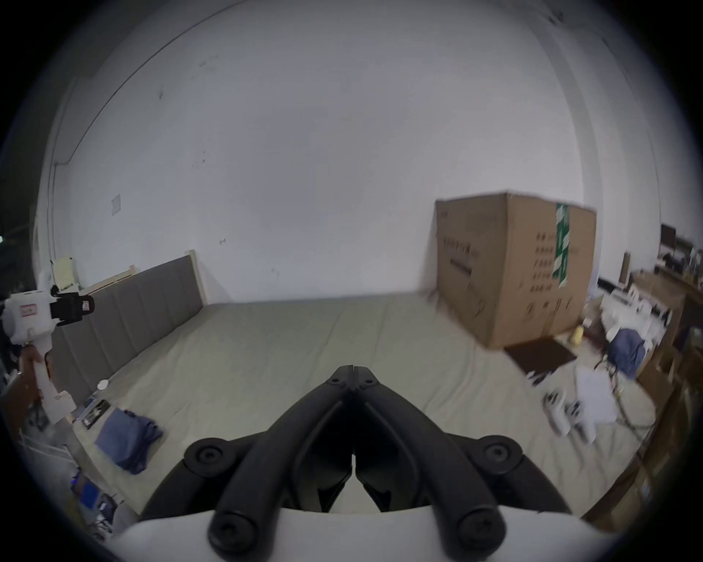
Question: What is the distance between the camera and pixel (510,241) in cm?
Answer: 46.2 centimetres

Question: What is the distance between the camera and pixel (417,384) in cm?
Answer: 49.4 centimetres

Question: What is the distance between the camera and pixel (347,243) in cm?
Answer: 109.4 centimetres

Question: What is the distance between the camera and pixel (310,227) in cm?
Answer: 107.7 centimetres

